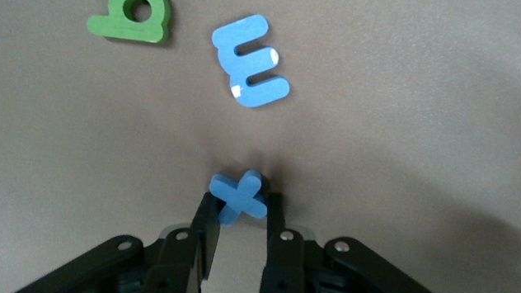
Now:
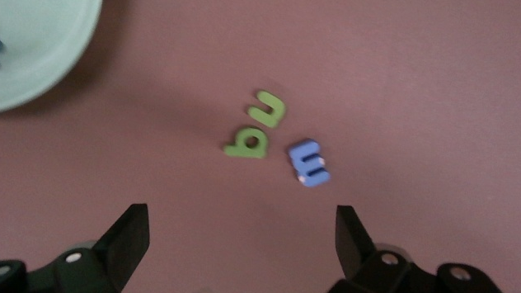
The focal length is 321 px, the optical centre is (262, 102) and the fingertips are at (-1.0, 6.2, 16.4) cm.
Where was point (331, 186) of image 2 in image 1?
[291, 110]
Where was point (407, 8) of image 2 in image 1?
out of view
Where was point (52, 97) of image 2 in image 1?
out of view
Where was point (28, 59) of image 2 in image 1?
out of view
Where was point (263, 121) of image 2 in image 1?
out of view
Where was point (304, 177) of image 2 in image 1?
[239, 88]
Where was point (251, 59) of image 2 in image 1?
out of view
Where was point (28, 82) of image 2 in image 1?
out of view
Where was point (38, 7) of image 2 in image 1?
out of view
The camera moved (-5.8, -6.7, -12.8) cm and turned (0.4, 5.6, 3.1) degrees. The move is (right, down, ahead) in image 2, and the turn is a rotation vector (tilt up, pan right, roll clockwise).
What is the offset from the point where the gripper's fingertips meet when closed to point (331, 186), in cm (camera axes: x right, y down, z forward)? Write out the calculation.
Match in image 1: (291, 110)
Lens distortion: small
Corrected for the turn = (291, 110) rotated by (-0.4, -5.6, -3.1) degrees = (260, 111)
Disparity in y = 111 - 186 = -75 px
Pixels from centre = 111 - 102 = 9 px
Depth = (focal length * move down - pixels from centre * move ahead) / disparity = (321 * (-6.7) - 9 * (-12.8)) / (-75) = (-2150.7 - (-115.2)) / (-75) = -2035.5 / (-75) = 27.1 cm
Right of the camera = (x - centre x) * depth / focal length = (331 - 262) * 27.1 / 321 = 5.8 cm
Down from the camera = (y - centre y) * depth / focal length = (186 - 102) * 27.1 / 321 = 7.1 cm
Offset = (right, down, depth) - fingertips = (5.8, 7.1, 27.1) - (-1.0, 6.2, 16.4) = (6.8, 0.9, 10.7) cm
Would closing now pinch that exact spot? no
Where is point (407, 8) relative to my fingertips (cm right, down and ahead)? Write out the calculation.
Match in image 1: out of view, so can't triangulate
Estimated depth ~ 24.6 cm
Right of the camera ~ 11.3 cm
Down from the camera ~ -7.3 cm
Offset = (right, down, depth) - fingertips = (11.3, -7.3, 24.6) - (-1.0, 6.2, 16.4) = (12.3, -13.5, 8.2) cm
Would closing now pinch that exact spot? no
